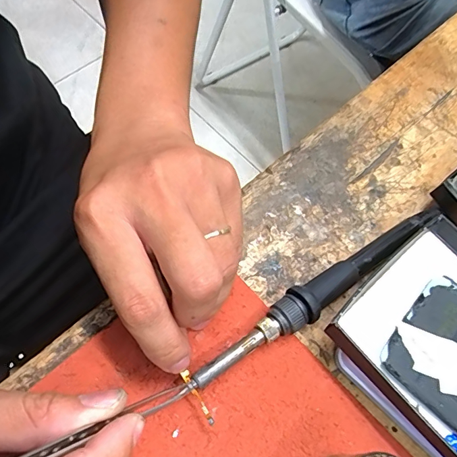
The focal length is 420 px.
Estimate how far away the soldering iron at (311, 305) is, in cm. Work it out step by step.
Edges: (194, 387), (435, 210)
True span parallel to the image plane: about 16.9 cm
Span in the image = sqrt((435 - 194)^2 + (387 - 210)^2) = 299 px
Distance from the camera = focal length * true span / span in the image = 420 * 16.9 / 299 = 23.7 cm
